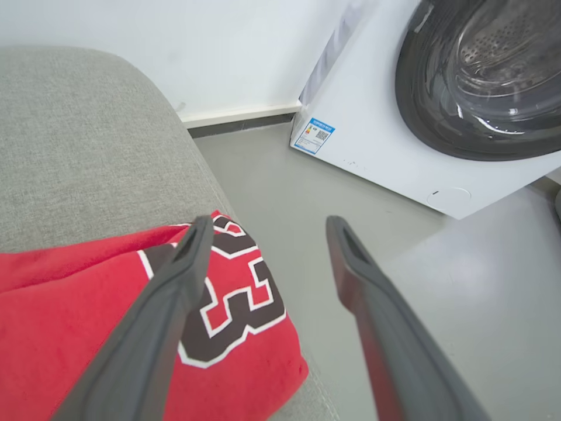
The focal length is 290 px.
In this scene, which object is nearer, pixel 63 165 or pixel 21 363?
pixel 21 363

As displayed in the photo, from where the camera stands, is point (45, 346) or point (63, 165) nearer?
point (45, 346)

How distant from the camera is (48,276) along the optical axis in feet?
0.541

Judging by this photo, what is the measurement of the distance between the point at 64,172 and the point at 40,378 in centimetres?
14.0

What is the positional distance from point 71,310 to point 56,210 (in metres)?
0.076

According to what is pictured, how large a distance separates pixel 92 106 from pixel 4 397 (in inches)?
9.05

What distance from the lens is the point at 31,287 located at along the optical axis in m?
0.156

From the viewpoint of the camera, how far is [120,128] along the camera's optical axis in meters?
0.251

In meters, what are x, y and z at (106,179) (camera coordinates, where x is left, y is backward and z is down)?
(0.138, -0.216, -0.024)

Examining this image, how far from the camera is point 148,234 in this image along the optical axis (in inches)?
8.19

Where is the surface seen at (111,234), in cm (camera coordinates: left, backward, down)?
(12.0, -19.6, 1.7)

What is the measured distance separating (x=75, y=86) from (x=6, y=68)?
61mm

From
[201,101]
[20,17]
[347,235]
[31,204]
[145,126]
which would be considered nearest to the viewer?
[347,235]

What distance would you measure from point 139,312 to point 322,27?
2.189 feet

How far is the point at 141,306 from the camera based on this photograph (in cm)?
7.0

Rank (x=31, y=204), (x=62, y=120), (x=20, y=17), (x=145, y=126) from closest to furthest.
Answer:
(x=31, y=204) < (x=62, y=120) < (x=145, y=126) < (x=20, y=17)

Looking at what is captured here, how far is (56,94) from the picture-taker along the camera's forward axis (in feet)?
0.792

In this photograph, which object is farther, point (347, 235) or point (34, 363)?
point (34, 363)

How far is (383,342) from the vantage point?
6.6cm

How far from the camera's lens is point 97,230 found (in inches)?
7.60

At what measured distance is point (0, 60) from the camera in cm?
24.2

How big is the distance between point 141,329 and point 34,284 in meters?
0.151

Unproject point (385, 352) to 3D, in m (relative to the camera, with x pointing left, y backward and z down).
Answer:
(-0.023, -0.064, 0.032)
